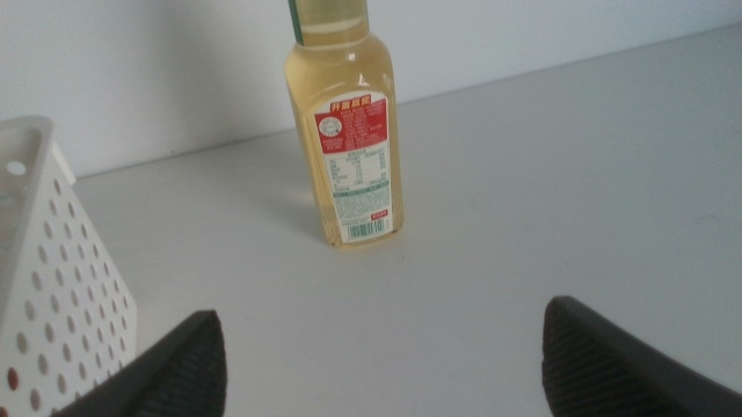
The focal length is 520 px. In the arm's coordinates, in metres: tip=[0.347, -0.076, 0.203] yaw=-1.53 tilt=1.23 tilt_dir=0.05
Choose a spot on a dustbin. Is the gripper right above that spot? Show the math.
Dustbin: at (52, 266)
Spot straight below the gripper: below the image
Offset right in the image ≈ -0.149 m
Offset up in the image ≈ 0.093 m
Image right, in the arm's axes = (cos(yaw), sin(yaw)) = (cos(-1.53), sin(-1.53)) = (0.041, -0.999)
Image up, in the arm's axes = (-sin(yaw), cos(yaw)) = (0.999, 0.041)
Move = offset right × image right + offset up × image up = -0.149 × (0.041, -0.999) + 0.093 × (0.999, 0.041) = (0.087, 0.153) m
Goal = tip + move = (0.347, -0.076) + (0.087, 0.153) = (0.434, 0.077) m
Length of the move = √(0.087² + 0.153²) = 0.176 m
Lined up (within 0.02 m)? 0.176 ≥ 0.02, so no
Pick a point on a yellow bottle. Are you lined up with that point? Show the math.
Yellow bottle: at (347, 151)
Spot straight below the gripper: below the image
Offset right in the image ≈ -0.021 m
Offset up in the image ≈ 0.179 m
Image right, in the arm's axes = (cos(yaw), sin(yaw)) = (cos(-1.53), sin(-1.53)) = (0.041, -0.999)
Image up, in the arm's axes = (-sin(yaw), cos(yaw)) = (0.999, 0.041)
Move = offset right × image right + offset up × image up = -0.021 × (0.041, -0.999) + 0.179 × (0.999, 0.041) = (0.178, 0.028) m
Goal = tip + move = (0.347, -0.076) + (0.178, 0.028) = (0.525, -0.048) m
Length of the move = √(0.178² + 0.028²) = 0.180 m
Lined up (within 0.02 m)? 0.180 ≥ 0.02, so no
